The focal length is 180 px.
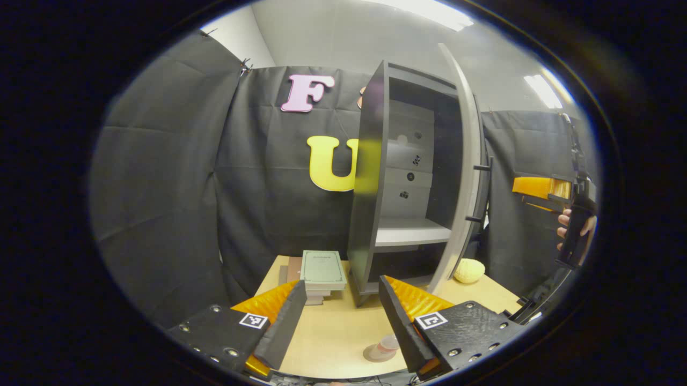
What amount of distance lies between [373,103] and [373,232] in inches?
19.42

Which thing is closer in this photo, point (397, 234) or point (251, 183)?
point (397, 234)

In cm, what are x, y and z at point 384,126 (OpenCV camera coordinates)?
(11.6, -21.6, 41.8)

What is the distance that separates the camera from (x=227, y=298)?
695 millimetres

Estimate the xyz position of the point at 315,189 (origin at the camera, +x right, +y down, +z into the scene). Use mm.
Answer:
(-139, -42, 916)

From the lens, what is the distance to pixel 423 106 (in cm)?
69.1

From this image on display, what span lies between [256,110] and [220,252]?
1018mm

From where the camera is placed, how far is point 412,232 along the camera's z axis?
0.59m

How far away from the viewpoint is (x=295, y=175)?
887 mm

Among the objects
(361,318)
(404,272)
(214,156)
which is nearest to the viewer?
(361,318)

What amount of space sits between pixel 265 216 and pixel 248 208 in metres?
0.11

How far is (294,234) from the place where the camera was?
93.4 centimetres

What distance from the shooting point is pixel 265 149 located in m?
0.84

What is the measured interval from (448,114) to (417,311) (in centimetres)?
88.4

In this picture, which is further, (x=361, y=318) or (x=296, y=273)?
(x=296, y=273)

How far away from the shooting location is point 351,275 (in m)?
0.81

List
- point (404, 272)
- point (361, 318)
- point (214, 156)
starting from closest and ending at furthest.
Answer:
point (361, 318) < point (404, 272) < point (214, 156)

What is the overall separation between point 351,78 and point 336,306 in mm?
1432

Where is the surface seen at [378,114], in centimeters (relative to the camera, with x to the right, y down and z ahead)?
(11.3, -28.2, 45.9)

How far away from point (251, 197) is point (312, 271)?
0.55m

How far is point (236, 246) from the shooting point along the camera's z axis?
86.3 cm

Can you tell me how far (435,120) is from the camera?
728mm

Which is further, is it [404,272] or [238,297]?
[238,297]
